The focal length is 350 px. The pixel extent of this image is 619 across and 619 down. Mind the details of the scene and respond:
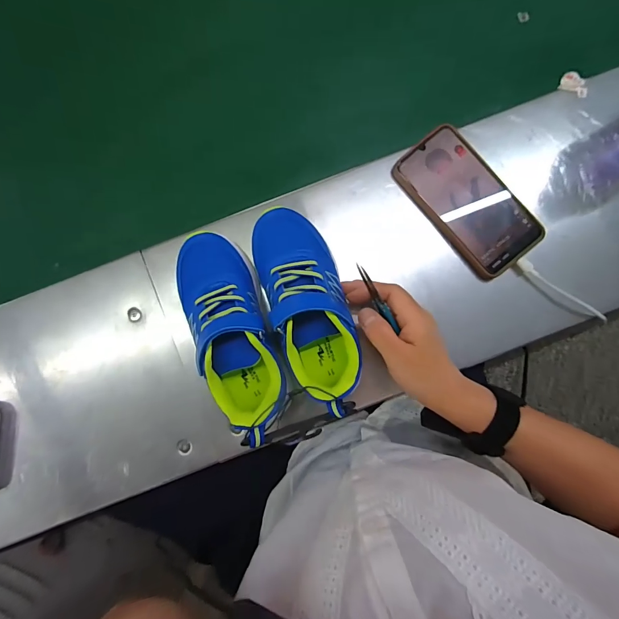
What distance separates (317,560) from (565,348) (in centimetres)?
109.0

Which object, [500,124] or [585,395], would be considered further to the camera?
[585,395]

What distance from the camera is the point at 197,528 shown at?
0.46 meters

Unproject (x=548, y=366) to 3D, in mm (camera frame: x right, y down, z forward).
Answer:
(698, 165, 1031)

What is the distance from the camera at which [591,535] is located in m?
0.20

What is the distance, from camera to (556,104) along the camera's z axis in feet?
1.26

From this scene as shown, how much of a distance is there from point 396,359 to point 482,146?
258 millimetres

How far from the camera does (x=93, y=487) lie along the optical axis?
1.240 feet

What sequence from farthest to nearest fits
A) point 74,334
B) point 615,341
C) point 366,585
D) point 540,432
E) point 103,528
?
1. point 615,341
2. point 103,528
3. point 74,334
4. point 540,432
5. point 366,585

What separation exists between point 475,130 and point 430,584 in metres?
0.41

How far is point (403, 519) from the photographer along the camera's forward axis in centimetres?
22.6

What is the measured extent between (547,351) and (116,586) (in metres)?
1.19

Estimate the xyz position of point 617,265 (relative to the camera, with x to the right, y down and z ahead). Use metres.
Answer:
(0.329, -0.047, 0.378)

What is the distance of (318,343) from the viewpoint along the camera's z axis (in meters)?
0.35

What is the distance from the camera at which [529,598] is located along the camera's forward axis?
173mm

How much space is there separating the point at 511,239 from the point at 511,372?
0.80 metres

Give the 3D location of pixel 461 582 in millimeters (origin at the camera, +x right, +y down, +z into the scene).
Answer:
(80, 145, 187)

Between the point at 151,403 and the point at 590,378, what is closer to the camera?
the point at 151,403

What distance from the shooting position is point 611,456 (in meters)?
0.30

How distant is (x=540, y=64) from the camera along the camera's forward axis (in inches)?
15.65

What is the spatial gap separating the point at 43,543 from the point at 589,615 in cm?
76.4

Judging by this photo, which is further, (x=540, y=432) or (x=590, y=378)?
(x=590, y=378)

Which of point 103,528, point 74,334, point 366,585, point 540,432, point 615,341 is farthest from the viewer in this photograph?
point 615,341
